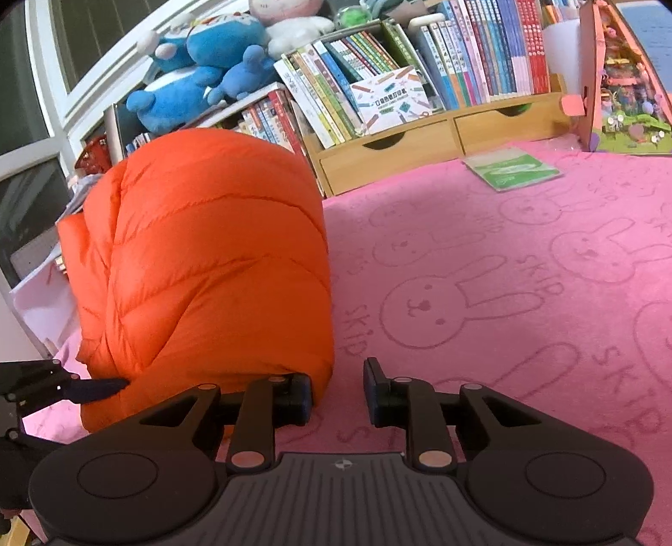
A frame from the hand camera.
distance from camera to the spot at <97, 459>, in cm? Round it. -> about 4 cm
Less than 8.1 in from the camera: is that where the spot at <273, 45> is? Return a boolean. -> false
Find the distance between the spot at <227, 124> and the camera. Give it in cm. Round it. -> about 53 cm
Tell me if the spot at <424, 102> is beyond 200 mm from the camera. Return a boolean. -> true
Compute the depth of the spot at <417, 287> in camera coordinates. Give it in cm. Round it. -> about 22 cm
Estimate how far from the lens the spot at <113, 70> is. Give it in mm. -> about 562 mm
